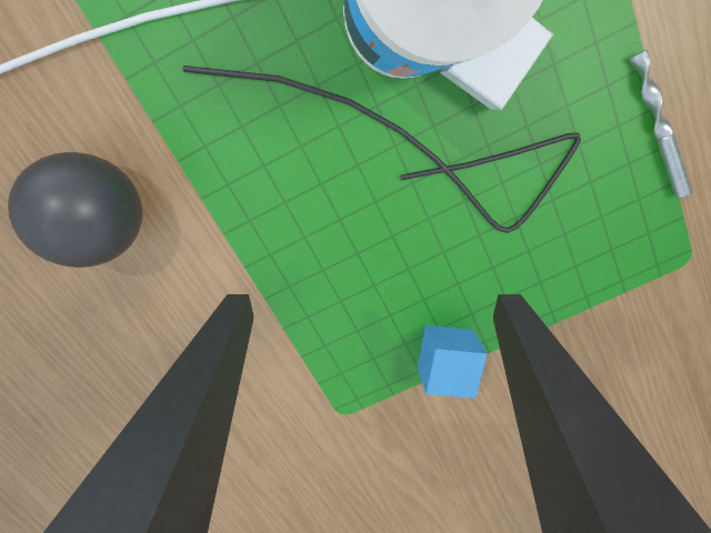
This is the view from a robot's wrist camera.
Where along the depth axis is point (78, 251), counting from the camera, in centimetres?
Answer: ~22.4 centimetres
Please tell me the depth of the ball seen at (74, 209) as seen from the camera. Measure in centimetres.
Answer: ~21.5 centimetres
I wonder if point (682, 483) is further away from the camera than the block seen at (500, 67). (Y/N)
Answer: Y
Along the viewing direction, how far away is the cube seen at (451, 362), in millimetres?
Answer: ~281 millimetres
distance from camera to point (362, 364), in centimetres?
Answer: ~31.7 centimetres
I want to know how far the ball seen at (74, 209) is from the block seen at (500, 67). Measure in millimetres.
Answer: ~224 millimetres
